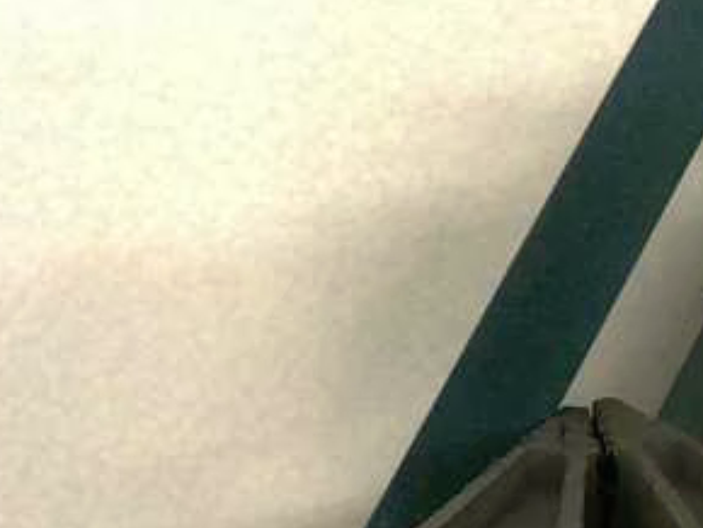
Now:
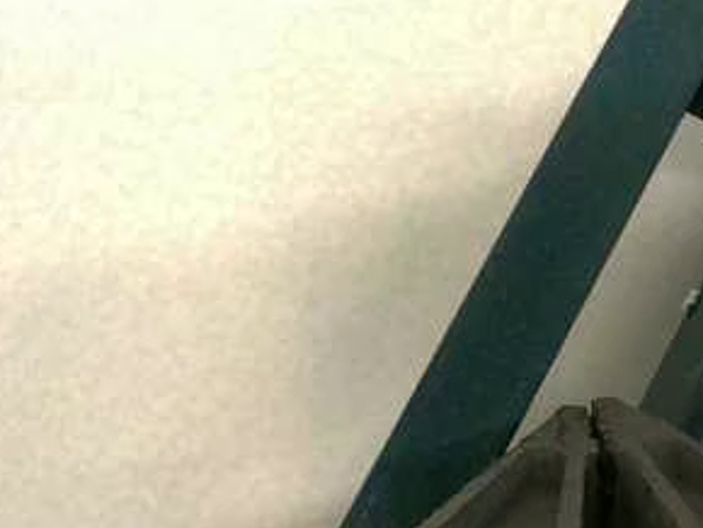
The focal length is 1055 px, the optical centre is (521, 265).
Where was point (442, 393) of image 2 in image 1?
[480, 374]
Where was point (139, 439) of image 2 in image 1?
[162, 425]
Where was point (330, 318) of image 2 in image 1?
[355, 304]
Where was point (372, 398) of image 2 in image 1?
[396, 385]
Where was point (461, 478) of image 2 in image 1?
on the gripper
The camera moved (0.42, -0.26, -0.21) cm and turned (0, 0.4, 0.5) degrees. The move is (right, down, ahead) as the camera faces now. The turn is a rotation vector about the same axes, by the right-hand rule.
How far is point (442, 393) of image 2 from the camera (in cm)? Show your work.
Same point in image 1: (480, 374)
Lens distortion: small
Without the rotation = (480, 374) rotated by (0, -0.4, -0.5) degrees = (474, 374)
Shift in x = 474 - 442 = 32 px
Pixels from centre = 474 - 521 = -47 px
Depth = (focal length * move right - pixels from centre * move ahead) / shift = (1055 * 0.42 - (-47) * (-0.21)) / 32 = (443.1 - 9.87) / 32 = 433.23 / 32 = 13.5 cm
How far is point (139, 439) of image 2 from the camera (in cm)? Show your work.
Same point in image 1: (162, 425)
Lens distortion: small
Without the rotation = (162, 425) rotated by (0, -0.4, -0.5) degrees = (155, 429)
Shift in x = 155 - 139 = 16 px
Pixels from centre = 155 - 521 = -366 px
Depth = (focal length * move right - pixels from centre * move ahead) / shift = (1055 * 0.42 - (-366) * (-0.21)) / 16 = (443.1 - 76.86) / 16 = 366.24 / 16 = 22.9 cm
